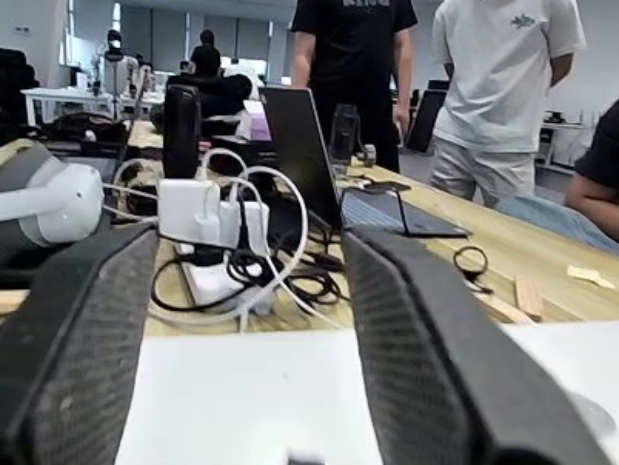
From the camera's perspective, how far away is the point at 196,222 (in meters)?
0.553

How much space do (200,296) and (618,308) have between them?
20.67 inches

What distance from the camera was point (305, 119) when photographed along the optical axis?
792 mm

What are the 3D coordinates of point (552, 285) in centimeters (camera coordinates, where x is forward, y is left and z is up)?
(69.9, -33.4, -7.3)

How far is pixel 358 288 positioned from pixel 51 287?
0.175 feet

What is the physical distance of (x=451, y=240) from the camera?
86.3cm

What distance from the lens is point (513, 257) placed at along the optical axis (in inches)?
31.57

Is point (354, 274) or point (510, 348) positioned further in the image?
point (354, 274)

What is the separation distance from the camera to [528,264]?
2.568 ft

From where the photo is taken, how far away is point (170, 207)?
0.560m

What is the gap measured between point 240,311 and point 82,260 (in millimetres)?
405

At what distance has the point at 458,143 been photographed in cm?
191.7

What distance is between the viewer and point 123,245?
0.079 metres

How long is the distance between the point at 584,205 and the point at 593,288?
595 millimetres

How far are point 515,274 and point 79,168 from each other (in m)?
0.622

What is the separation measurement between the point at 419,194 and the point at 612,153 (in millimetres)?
432

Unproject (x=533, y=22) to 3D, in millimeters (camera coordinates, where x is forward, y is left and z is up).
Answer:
(1657, -740, 703)

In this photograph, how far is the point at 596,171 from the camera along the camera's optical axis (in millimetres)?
1214

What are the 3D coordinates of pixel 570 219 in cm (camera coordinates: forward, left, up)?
(109.4, -56.0, 2.9)
